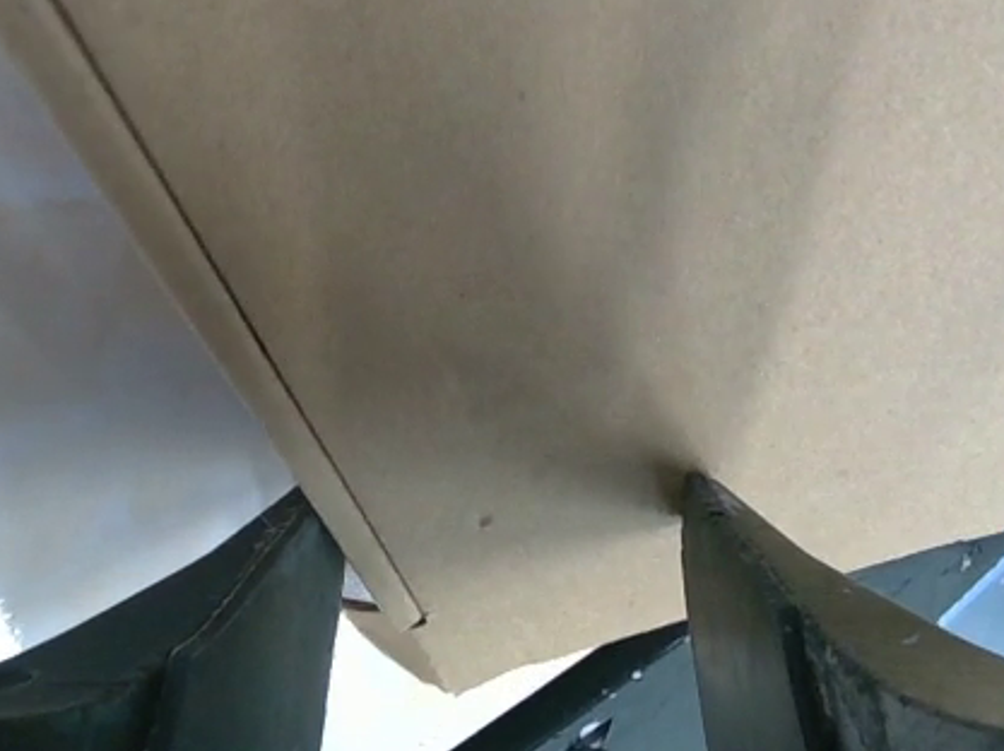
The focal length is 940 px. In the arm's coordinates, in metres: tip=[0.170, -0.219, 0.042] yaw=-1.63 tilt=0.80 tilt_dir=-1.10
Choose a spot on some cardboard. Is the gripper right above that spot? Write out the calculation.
Cardboard: pixel (579, 152)
Spot straight below the gripper: (514, 502)
Error right in the image ≈ -0.006 m (measured in the arm's xy plane; from this camera angle, the point appears right of the landing spot)
Error up in the image ≈ 0.060 m
Image right, in the arm's axes = (cos(yaw), sin(yaw)) = (cos(-1.63), sin(-1.63)) = (-0.059, -0.998)
Image up, in the arm's axes = (-sin(yaw), cos(yaw)) = (0.998, -0.059)
Move = error right · image right + error up · image up = -0.006 · (-0.059, -0.998) + 0.060 · (0.998, -0.059) = (0.060, 0.002) m
Goal = tip + move = (0.170, -0.219) + (0.060, 0.002) = (0.230, -0.217) m
Distance to move = √(0.060² + 0.002²) = 0.060 m
Lined up (within 0.02 m)? 0.060 ≥ 0.02, so no
